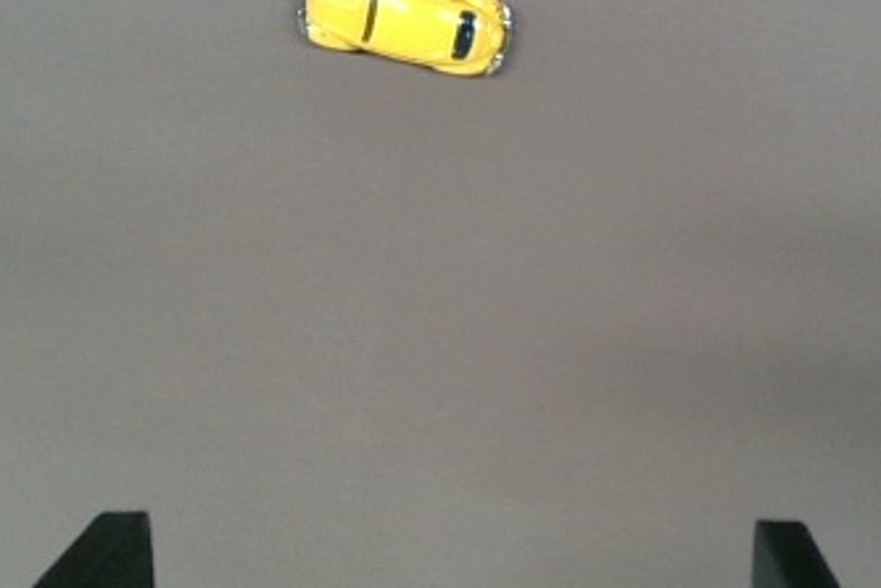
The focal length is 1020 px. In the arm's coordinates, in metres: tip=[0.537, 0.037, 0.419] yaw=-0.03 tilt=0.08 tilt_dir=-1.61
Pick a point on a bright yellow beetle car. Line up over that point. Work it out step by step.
Bright yellow beetle car: at (449, 27)
Where the gripper would land: (502, 127)
Gap right in the image: about -0.026 m
Gap up in the image: about 0.058 m
Image right, in the arm's axes = (cos(yaw), sin(yaw)) = (cos(-0.03), sin(-0.03)) = (1.000, -0.030)
Image up, in the arm's axes = (-sin(yaw), cos(yaw)) = (0.030, 1.000)
Move = gap right * image right + gap up * image up = -0.026 * (1.000, -0.030) + 0.058 * (0.030, 1.000) = (-0.024, 0.059) m
New position = tip + move = (0.537, 0.037) + (-0.024, 0.059) = (0.513, 0.096) m
Distance to move = sqrt((-0.024)^2 + 0.059^2) = 0.064 m
Lined up to begin with (within 0.02 m)? 0.064 >= 0.02, so no
